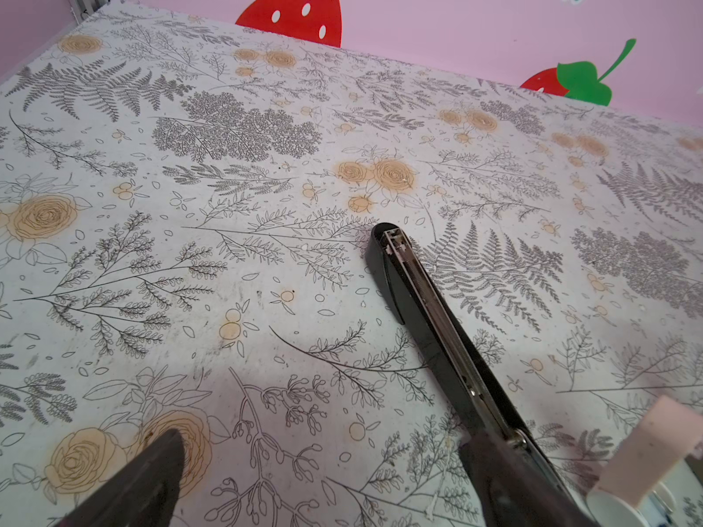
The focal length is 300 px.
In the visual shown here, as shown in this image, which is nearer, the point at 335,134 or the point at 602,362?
the point at 602,362

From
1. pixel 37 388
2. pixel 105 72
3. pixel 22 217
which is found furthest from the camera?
pixel 105 72

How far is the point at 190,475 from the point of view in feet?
0.45

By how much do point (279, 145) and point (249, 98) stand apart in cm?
8.0

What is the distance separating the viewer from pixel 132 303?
175 mm

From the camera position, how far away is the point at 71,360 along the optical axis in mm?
150

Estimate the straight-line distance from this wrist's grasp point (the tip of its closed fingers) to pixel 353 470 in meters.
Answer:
0.08

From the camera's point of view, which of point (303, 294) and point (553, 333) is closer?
point (303, 294)

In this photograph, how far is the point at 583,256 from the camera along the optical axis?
283 mm

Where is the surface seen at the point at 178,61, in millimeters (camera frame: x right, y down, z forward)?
(-199, -215, 331)

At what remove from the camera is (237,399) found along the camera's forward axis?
0.16m

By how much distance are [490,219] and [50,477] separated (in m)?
0.34

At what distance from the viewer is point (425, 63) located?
0.47 m

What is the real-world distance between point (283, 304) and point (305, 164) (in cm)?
13.9

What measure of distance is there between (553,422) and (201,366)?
219mm

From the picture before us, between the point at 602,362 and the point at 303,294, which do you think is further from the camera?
the point at 602,362

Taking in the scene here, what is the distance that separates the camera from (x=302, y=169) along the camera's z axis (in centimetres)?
27.3

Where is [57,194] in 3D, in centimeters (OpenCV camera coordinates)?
(-22.0, -4.8, 20.5)

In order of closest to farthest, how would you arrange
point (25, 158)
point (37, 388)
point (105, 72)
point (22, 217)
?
point (37, 388), point (22, 217), point (25, 158), point (105, 72)

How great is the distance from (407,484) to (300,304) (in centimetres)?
11.4

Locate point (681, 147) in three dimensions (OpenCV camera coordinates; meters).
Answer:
(0.451, -0.149, 0.451)

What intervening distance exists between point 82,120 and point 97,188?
8.7 centimetres

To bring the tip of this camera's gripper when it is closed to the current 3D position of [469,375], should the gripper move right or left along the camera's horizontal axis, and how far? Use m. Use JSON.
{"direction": "right", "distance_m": 0.073}

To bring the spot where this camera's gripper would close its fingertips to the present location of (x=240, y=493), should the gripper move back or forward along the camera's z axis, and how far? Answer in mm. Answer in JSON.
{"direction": "forward", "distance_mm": 45}

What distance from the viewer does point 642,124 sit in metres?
0.47

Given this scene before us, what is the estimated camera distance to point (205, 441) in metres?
0.14

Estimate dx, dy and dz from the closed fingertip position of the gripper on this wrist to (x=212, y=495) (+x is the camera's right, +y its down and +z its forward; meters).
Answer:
(-0.059, 0.050, 0.042)
